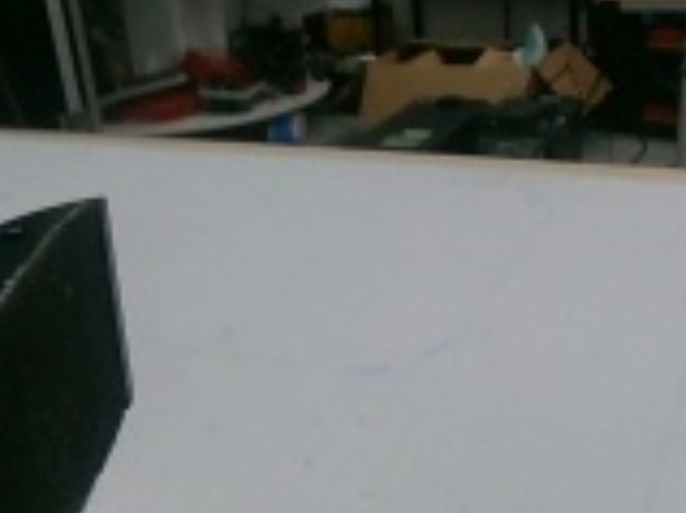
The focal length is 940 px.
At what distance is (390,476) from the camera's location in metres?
0.23

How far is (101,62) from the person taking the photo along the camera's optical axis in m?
2.96

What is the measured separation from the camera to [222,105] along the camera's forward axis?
9.779 ft

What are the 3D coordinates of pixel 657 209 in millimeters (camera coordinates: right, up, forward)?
(132, 20, 387)

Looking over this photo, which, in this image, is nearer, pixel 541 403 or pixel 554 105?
pixel 541 403

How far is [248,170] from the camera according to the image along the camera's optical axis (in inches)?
19.06

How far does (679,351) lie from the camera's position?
274 mm

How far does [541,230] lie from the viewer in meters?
0.37

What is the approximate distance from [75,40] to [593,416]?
8.218 ft

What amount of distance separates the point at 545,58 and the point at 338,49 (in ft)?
3.35

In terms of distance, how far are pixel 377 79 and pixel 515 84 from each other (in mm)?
393

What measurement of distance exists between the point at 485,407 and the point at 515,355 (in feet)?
0.10

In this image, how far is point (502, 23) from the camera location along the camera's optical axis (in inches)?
125.35

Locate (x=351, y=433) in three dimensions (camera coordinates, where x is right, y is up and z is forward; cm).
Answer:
(0.3, -4.8, 25.0)

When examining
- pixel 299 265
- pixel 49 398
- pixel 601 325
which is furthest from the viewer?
pixel 299 265

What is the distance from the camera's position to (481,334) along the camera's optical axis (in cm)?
29.8

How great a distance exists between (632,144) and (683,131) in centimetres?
86.0

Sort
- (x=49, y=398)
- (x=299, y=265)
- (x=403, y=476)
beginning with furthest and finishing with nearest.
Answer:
(x=299, y=265) > (x=403, y=476) > (x=49, y=398)

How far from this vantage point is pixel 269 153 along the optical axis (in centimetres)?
51.4

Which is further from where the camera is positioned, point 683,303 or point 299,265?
point 299,265

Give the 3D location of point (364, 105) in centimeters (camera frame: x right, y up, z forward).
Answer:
(6.6, 42.5, 268.6)

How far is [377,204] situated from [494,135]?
139.6 centimetres
